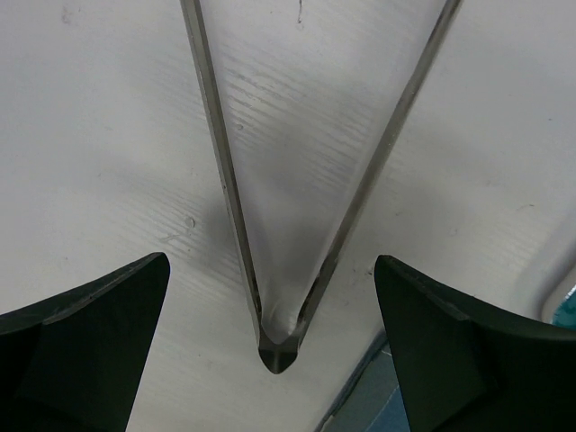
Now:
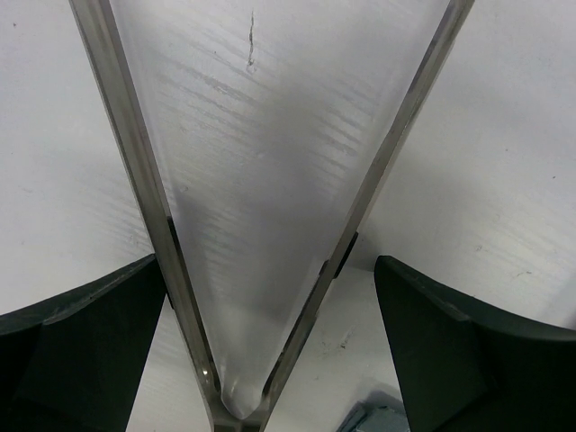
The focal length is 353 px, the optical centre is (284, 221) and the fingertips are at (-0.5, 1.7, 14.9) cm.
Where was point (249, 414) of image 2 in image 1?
[285, 339]
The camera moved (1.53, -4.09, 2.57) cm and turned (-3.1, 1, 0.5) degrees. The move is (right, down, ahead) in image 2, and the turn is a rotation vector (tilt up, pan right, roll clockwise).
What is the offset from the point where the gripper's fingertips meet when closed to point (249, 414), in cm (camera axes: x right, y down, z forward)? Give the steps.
In image 1: (285, 339)
Lens distortion: small
With the camera's turn undone = (285, 339) rotated by (3.1, -1, -0.5) degrees = (280, 318)
Parallax in y = 318 - 414 = -96 px
Pixels from centre = 318 - 221 = 97 px
Depth = (focal length × move down - pixels from centre × move ahead) / parallax = (353 × (-4.09) - 97 × 2.57) / (-96) = (-1443.77 - 249.29) / (-96) = -1693.06 / (-96) = 17.6 cm
Right of the camera = (x - centre x) × depth / focal length = (249 - 284) × 17.6 / 353 = -1.7 cm
Down from the camera = (y - centre y) × depth / focal length = (414 - 221) × 17.6 / 353 = 9.6 cm
Offset = (right, down, depth) - fingertips = (-1.7, 9.6, 17.6) - (-0.5, 1.7, 14.9) = (-1.2, 7.9, 2.7) cm
Is that point where the fingertips would close? no
